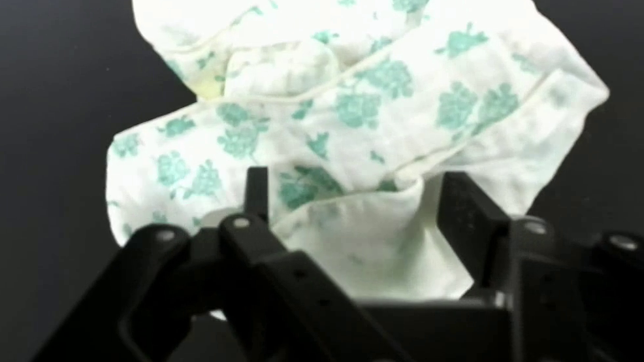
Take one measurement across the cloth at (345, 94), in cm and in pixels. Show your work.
Actual size ≈ 13.7 cm
Edges: (172, 69), (581, 129)
Apparent size = √((581 - 172)² + (129 - 69)²) = 413 px
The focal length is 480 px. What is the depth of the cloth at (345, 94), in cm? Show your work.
Distance = focal length × actual size / apparent size = 480 × 13.7 / 413 = 15.9 cm
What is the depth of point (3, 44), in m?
0.20
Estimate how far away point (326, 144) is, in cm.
15.5
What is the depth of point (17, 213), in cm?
22.9
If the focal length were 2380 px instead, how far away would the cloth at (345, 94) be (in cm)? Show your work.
Distance = focal length × actual size / apparent size = 2380 × 13.7 / 413 = 78.9 cm
